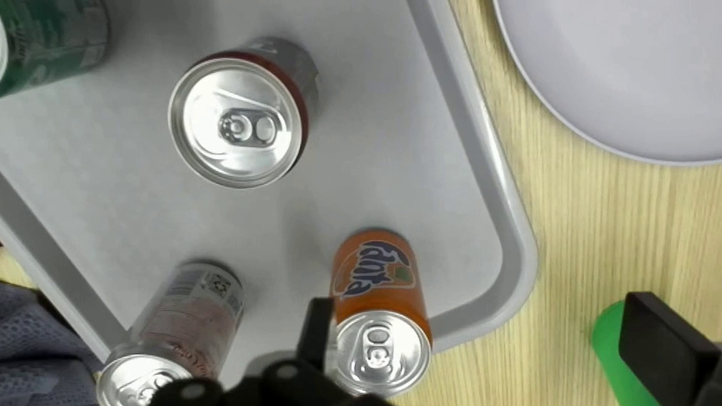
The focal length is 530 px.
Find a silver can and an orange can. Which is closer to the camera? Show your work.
Silver can: pixel (246, 93), depth ~ 20.6 cm
Orange can: pixel (382, 350), depth ~ 26.4 cm
Depths: 20.6 < 26.4
Answer: silver can
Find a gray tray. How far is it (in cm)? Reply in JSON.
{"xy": [55, 155], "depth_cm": 32.5}
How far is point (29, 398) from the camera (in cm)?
38.2
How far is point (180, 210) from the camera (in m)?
0.34
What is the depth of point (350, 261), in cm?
31.4
